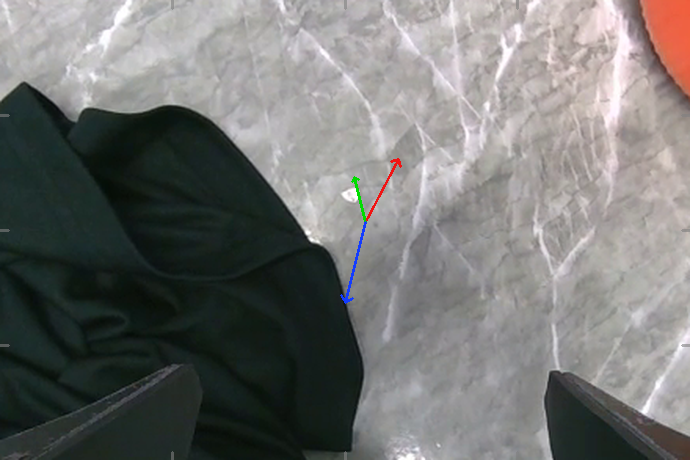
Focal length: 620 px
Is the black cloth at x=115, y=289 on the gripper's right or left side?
Left
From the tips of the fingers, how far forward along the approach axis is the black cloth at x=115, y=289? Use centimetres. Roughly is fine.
7 cm
